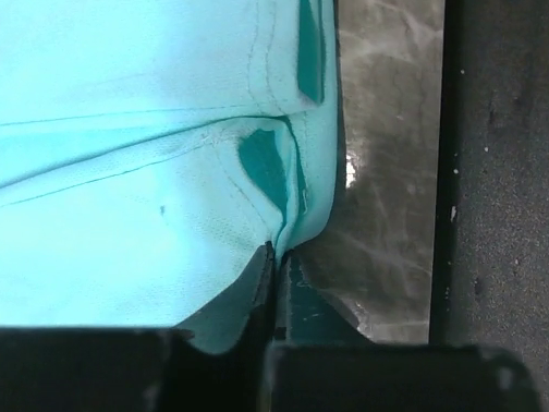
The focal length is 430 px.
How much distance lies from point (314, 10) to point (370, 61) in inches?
0.90

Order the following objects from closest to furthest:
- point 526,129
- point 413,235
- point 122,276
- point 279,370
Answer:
point 279,370 → point 526,129 → point 413,235 → point 122,276

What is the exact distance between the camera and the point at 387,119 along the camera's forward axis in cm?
13.0

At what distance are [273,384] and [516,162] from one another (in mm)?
112

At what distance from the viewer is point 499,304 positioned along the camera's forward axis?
0.127 m

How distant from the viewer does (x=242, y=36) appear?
0.134 m

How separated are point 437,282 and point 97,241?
128 millimetres

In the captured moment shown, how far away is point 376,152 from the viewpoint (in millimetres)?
133

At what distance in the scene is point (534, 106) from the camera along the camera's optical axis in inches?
4.42

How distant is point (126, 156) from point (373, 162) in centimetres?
8.9

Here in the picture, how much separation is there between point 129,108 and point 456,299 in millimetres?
128

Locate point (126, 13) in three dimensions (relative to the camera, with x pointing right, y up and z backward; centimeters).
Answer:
(-5.0, 6.5, -14.7)

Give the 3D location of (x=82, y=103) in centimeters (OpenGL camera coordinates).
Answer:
(-7.0, 3.7, -15.8)

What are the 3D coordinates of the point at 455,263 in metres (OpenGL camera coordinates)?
(0.057, -0.018, -0.130)

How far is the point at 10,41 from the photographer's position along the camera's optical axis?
0.166m

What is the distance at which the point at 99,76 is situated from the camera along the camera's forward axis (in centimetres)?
15.4

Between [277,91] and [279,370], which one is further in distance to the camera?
[277,91]

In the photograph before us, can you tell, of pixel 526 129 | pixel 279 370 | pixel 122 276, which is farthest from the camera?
pixel 122 276

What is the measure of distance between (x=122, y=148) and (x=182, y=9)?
0.054 metres

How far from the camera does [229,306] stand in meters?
0.093

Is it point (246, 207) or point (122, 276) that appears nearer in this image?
point (246, 207)

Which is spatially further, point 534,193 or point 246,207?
point 246,207

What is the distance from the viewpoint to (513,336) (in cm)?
12.8
